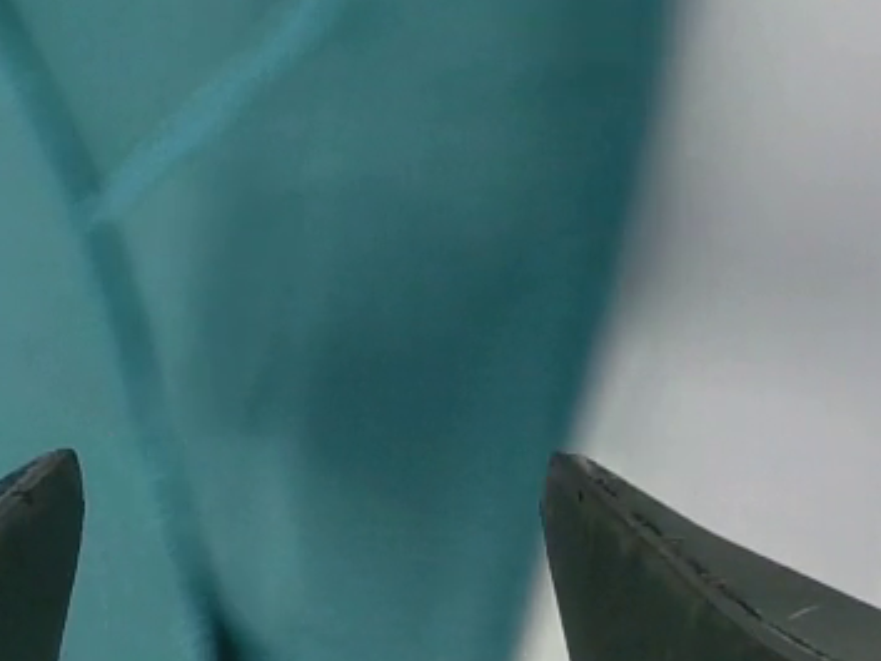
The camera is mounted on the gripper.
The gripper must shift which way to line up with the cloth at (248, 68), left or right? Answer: The cloth at (248, 68)? left.
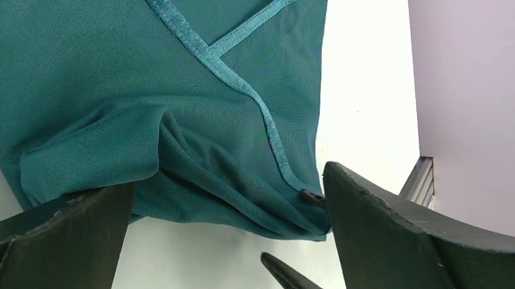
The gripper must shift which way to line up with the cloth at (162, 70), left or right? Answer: The cloth at (162, 70)? left.
